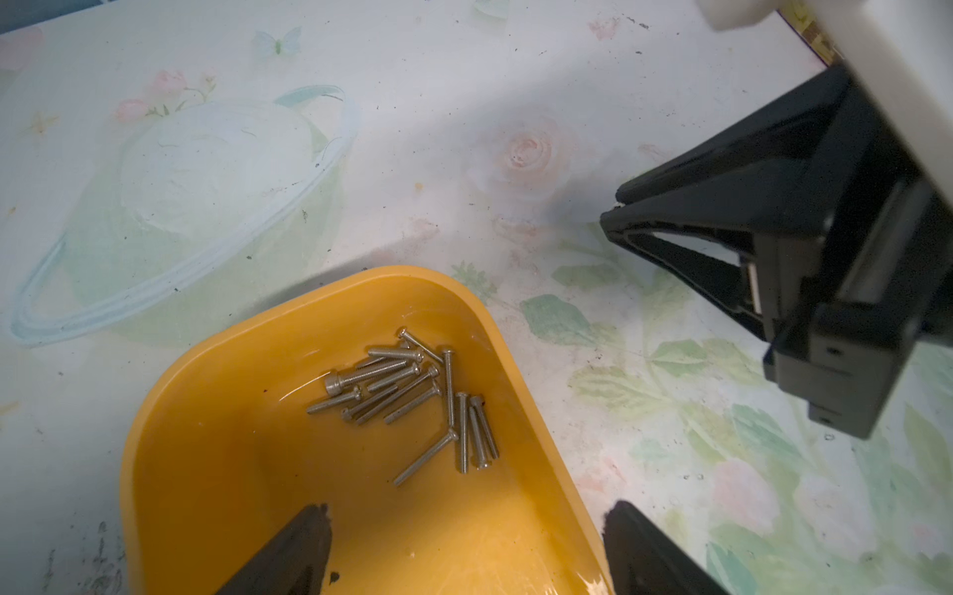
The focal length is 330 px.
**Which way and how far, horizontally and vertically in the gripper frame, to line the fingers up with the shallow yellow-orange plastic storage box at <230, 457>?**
Left 12.8 cm, then down 5.6 cm.

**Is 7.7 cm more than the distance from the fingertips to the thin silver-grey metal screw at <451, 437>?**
No.

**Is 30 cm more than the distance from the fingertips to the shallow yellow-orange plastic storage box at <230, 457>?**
Yes.

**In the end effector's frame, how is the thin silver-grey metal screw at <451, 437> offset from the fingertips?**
Left 0.8 cm, then down 5.7 cm, then forward 8.1 cm.

